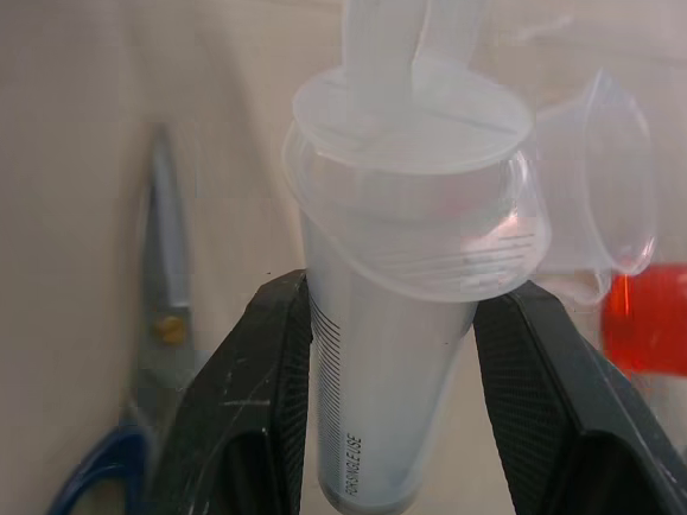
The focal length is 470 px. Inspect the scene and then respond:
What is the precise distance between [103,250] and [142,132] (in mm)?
40

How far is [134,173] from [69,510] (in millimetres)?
96

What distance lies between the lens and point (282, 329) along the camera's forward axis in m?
0.073

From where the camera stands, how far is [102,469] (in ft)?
0.427

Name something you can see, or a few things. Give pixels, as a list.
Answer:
- large clear plastic syringe (394, 326)

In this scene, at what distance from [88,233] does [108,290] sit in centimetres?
1.7

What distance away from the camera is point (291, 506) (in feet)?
0.219

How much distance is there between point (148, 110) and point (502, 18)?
21.3cm

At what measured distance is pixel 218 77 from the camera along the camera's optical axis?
6.52 inches

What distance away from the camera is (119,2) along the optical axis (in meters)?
0.147

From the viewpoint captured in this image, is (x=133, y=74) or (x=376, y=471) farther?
(x=133, y=74)

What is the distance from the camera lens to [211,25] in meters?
0.166

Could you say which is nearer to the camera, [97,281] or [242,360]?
[242,360]

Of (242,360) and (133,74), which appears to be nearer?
(242,360)

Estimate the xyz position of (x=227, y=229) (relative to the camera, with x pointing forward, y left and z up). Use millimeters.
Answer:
(162, 40, 10)

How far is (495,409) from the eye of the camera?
8.1 cm

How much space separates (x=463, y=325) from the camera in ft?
0.287

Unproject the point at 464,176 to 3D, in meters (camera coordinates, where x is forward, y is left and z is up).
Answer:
(0.070, -0.018, 0.012)
